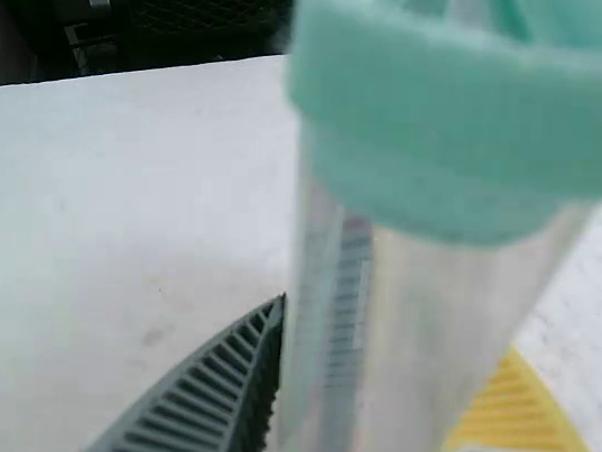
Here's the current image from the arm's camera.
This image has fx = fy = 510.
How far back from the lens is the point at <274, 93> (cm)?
43.7 cm

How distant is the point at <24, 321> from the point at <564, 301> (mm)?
300 mm

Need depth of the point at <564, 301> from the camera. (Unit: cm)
28.5 cm

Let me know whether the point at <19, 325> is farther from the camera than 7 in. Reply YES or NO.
YES

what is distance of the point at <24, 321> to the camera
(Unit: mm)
283 mm

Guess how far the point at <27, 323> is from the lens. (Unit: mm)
283 mm

